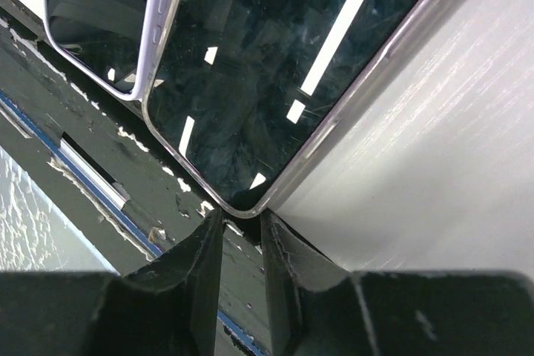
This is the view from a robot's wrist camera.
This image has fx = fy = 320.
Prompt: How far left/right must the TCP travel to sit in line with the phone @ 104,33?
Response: Left: 6.2 centimetres.

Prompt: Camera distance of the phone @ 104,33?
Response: About 14.2 centimetres.

